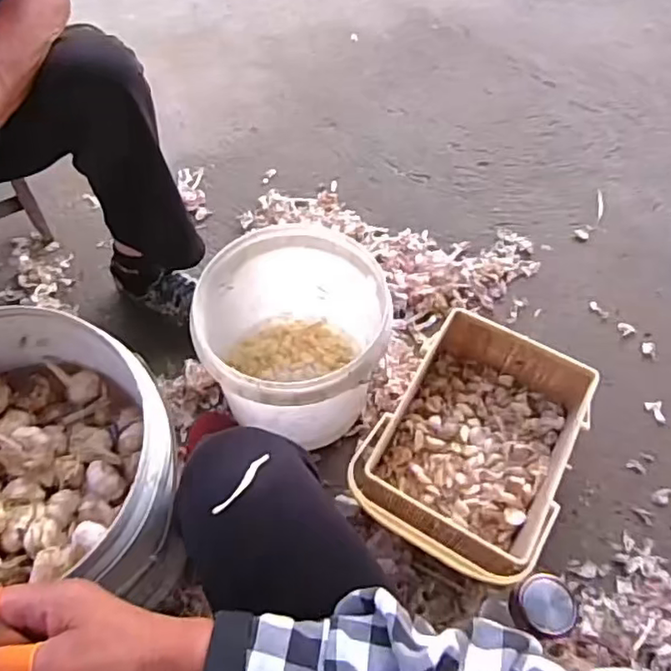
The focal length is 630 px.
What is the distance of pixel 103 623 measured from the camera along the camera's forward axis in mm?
359

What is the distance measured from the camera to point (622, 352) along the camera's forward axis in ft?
3.46

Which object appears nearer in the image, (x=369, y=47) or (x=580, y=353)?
(x=580, y=353)

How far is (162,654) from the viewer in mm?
352

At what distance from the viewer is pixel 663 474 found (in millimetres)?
945

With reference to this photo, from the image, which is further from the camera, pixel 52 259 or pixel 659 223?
pixel 659 223

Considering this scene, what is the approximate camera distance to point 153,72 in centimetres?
138.1

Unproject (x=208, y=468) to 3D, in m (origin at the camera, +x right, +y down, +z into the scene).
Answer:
(-0.089, 0.093, 0.433)

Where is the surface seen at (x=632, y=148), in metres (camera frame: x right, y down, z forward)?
(0.592, -0.375, 1.298)

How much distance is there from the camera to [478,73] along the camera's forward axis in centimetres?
139.7

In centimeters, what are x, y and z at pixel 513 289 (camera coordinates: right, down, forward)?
(30.6, -7.9, 110.6)

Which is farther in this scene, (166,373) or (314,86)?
(314,86)

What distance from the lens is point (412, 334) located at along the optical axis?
105.4 cm

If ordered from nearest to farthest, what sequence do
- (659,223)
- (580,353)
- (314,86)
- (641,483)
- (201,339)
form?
(201,339), (641,483), (580,353), (659,223), (314,86)

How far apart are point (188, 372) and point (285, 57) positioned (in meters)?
0.82

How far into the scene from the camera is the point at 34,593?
0.36 meters

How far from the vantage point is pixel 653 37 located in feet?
4.88

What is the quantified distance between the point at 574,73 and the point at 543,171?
0.31 metres

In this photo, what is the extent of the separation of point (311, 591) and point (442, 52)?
1.33 metres

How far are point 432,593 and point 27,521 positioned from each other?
51.4 centimetres

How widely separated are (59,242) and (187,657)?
36.88 inches

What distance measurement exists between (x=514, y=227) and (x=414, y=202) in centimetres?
18.8

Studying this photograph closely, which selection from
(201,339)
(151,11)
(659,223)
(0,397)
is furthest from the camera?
(151,11)
